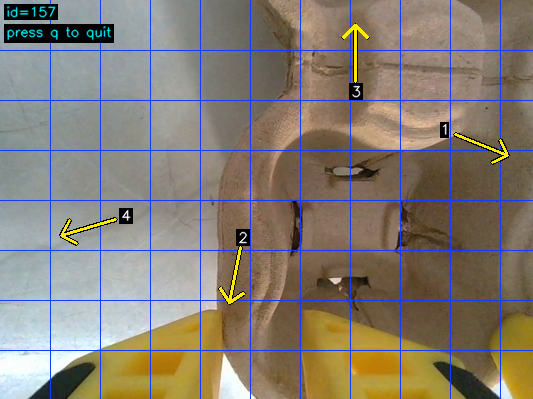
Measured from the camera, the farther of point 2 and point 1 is point 1.
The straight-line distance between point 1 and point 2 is 0.10 m.
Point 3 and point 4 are 0.11 m apart.
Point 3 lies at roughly 0.08 m from the camera.
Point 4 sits 0.11 m from the camera.
